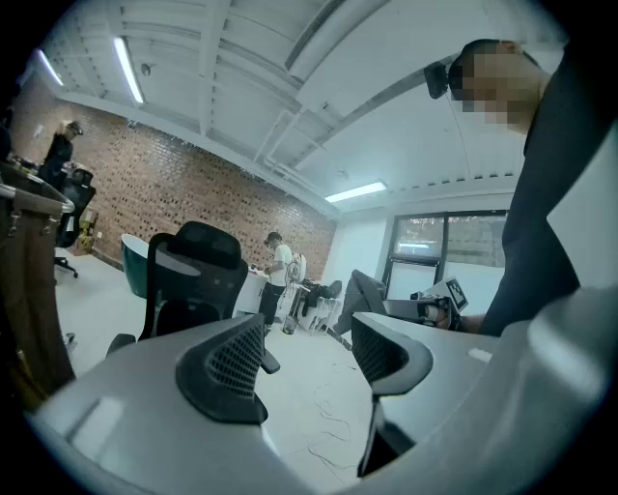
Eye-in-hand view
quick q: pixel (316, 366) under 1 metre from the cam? No.
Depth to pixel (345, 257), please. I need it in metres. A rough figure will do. 3.2 metres.
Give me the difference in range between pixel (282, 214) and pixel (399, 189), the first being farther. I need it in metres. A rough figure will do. 0.6 metres.
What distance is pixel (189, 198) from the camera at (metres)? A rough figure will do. 2.0 metres.
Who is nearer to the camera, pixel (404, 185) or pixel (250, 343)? Pixel (250, 343).
